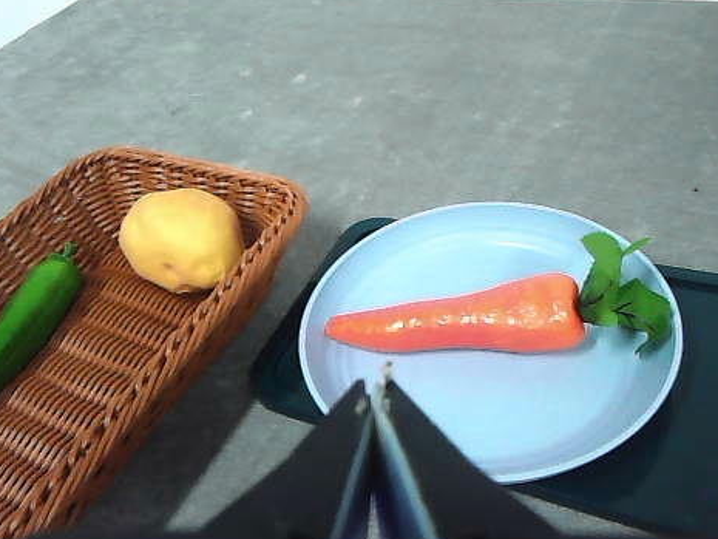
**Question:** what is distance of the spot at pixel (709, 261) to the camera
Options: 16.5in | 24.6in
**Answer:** 16.5in

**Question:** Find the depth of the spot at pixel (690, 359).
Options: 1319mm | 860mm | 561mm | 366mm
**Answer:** 366mm

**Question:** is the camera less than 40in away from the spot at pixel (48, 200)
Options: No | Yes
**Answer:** Yes

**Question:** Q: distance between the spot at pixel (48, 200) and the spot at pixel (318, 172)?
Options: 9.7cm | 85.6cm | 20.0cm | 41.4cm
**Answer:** 20.0cm

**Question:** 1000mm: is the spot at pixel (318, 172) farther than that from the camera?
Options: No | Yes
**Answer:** No

